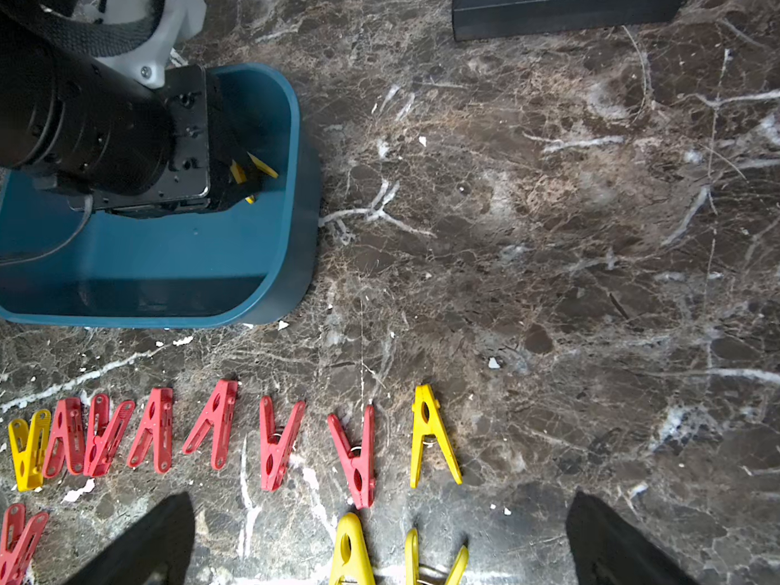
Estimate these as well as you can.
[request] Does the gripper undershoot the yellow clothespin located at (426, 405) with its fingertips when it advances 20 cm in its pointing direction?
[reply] no
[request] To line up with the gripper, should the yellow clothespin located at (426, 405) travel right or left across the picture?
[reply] left
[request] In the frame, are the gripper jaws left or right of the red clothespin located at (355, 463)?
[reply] right
